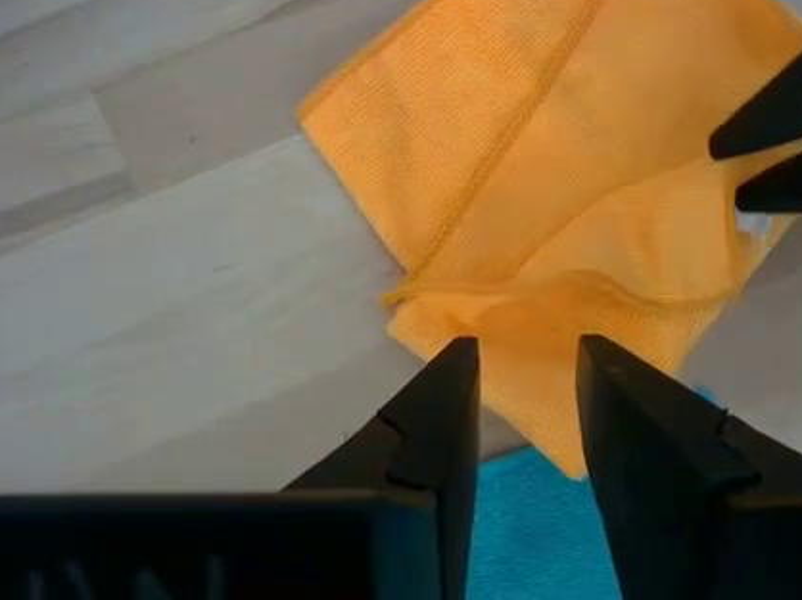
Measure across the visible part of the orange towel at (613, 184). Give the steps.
Actual size: about 17.4 cm
Edges: (421, 6), (732, 294)
Apparent size = sqrt((732 - 421)^2 + (294 - 6)^2) = 424 px
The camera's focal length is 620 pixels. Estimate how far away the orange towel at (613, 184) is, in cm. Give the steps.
Distance from the camera = focal length * actual size / apparent size = 620 * 17.4 / 424 = 25.4 cm
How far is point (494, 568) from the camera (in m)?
0.259
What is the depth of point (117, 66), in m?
0.245
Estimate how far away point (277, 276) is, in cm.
25.3
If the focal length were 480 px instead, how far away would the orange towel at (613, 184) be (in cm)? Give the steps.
Distance from the camera = focal length * actual size / apparent size = 480 * 17.4 / 424 = 19.7 cm
